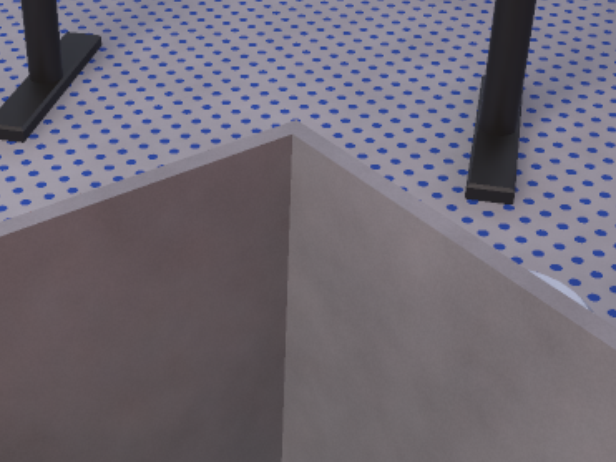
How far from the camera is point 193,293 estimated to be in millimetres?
353

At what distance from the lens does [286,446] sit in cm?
41.8

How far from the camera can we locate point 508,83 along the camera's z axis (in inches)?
29.71

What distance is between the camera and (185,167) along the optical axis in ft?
1.078

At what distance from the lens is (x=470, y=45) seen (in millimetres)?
922
